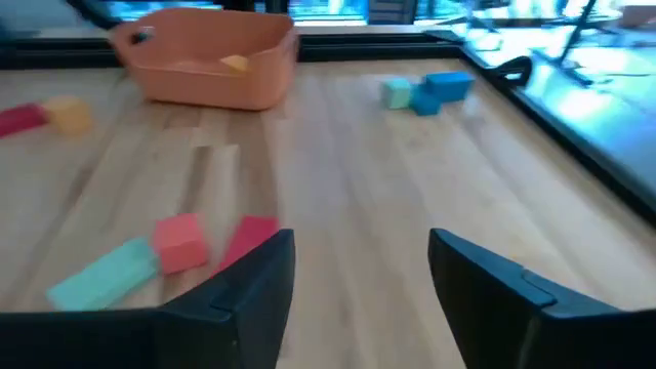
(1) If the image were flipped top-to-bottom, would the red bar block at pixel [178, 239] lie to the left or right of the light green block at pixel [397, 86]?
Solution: left
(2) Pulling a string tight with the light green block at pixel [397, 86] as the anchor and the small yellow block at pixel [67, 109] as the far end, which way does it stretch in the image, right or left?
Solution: left
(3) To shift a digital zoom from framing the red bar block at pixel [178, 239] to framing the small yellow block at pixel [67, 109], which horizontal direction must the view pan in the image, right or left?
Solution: left
